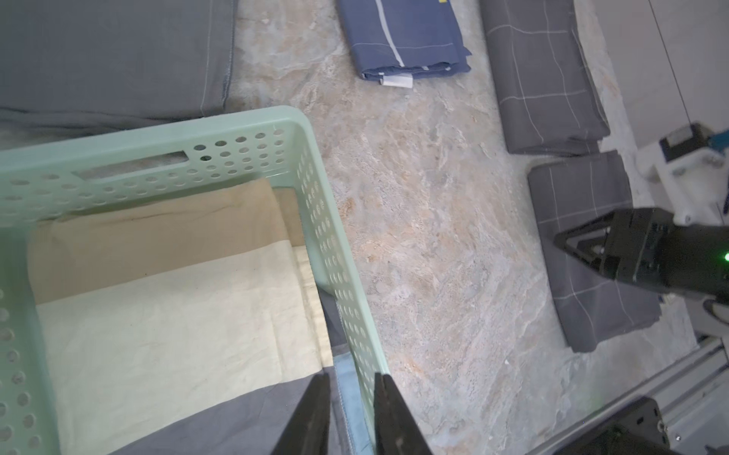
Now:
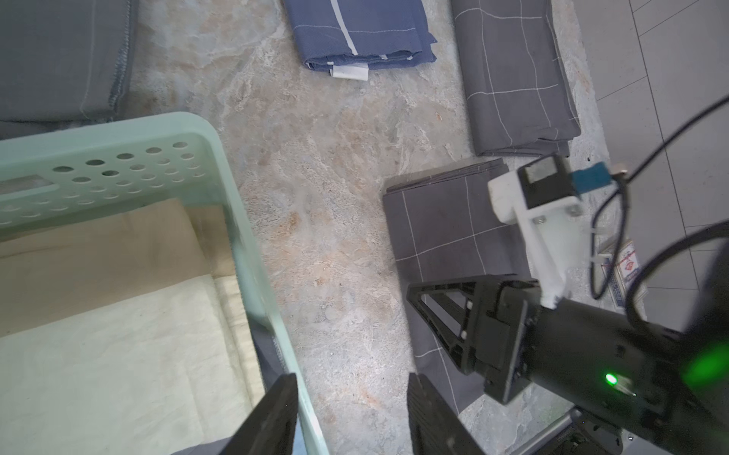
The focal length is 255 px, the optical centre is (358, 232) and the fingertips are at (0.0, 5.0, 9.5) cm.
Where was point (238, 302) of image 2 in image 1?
[308, 268]
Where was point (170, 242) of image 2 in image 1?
[261, 212]
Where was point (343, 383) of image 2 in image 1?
[391, 350]
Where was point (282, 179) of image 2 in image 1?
[341, 169]
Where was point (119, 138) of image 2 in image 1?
[239, 124]
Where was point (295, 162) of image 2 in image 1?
[351, 155]
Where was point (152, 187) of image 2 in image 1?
[245, 170]
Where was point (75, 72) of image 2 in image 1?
[196, 81]
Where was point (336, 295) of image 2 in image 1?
[385, 271]
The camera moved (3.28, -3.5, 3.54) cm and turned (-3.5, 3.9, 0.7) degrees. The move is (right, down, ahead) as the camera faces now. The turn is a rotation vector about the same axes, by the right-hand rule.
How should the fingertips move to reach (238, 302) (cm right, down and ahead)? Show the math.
Same point in image 1: (308, 268)
Lens distortion: small
Without the rotation = (308, 268) rotated by (3.5, -3.9, -0.7) degrees = (290, 253)
Disparity in x = 290 - 238 = 52 px
Pixels from centre = 290 - 358 = -68 px
Depth = (focal length * move right - pixels from centre * move ahead) / disparity = (255 * 3.28 - (-68) * 3.54) / 52 = (836.4 - (-240.72)) / 52 = 1077.12 / 52 = 20.7 cm
Right of the camera: about -9.7 cm
Down from the camera: about 5.4 cm
Offset = (right, down, depth) - fingertips = (-9.7, 5.4, 20.7) - (0.0, 5.0, 9.5) = (-9.7, 0.4, 11.2) cm
Between the fingers? no
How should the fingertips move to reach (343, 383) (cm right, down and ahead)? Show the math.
Same point in image 1: (391, 350)
Lens distortion: small
Without the rotation = (391, 350) rotated by (3.5, -3.9, -0.7) degrees = (374, 331)
Disparity in y = 331 - 383 = -52 px
Pixels from centre = 331 - 232 = 99 px
Depth = (focal length * move down - pixels from centre * move ahead) / disparity = (255 * (-3.5) - 99 * 3.54) / (-52) = (-892.5 - 350.46) / (-52) = -1242.96 / (-52) = 23.9 cm
Right of the camera: about -1.4 cm
Down from the camera: about 13.3 cm
Offset = (right, down, depth) - fingertips = (-1.4, 13.3, 23.9) - (0.0, 5.0, 9.5) = (-1.4, 8.3, 14.4) cm
Between the fingers? no
